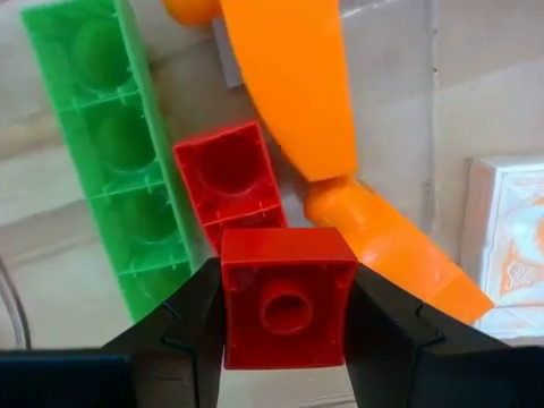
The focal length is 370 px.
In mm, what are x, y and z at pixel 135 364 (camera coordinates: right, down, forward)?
(-14, 17, 37)

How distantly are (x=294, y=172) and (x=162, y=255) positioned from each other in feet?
0.238

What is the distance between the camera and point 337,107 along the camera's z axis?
0.131 meters

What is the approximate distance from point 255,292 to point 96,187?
0.269 feet

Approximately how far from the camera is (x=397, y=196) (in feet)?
0.606

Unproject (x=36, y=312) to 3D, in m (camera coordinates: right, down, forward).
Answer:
(-0.129, 0.059, 0.191)

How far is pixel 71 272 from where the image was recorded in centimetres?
18.5

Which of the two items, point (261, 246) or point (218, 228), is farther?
point (218, 228)

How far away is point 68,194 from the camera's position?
172mm

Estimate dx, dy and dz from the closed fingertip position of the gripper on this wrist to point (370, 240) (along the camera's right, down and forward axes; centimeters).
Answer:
(3.4, -0.6, 3.1)

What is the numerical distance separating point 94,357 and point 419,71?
173 mm

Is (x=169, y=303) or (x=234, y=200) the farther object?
(x=234, y=200)

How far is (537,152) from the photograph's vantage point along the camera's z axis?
0.183 metres

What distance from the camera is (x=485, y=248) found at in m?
0.176

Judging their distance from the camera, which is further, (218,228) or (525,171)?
(525,171)

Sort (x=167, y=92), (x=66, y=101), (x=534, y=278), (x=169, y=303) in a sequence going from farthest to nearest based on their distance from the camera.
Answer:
(x=534, y=278) > (x=167, y=92) > (x=66, y=101) > (x=169, y=303)

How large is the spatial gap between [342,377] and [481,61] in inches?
7.10

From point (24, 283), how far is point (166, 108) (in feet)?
0.401

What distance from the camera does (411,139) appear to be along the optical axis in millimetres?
176

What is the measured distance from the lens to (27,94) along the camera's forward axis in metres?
0.157

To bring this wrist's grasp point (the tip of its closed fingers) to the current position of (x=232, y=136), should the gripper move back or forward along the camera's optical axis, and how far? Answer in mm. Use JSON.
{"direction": "forward", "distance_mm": 20}

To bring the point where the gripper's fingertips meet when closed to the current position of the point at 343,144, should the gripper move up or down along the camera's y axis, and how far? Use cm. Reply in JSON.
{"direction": "up", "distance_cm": 4.2}

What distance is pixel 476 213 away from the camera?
0.591ft

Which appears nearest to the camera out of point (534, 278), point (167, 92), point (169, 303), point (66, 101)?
point (169, 303)

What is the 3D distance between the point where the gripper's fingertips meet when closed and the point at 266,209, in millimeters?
32

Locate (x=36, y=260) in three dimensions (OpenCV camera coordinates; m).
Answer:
(-0.122, 0.029, 0.182)

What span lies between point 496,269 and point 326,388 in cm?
11.6
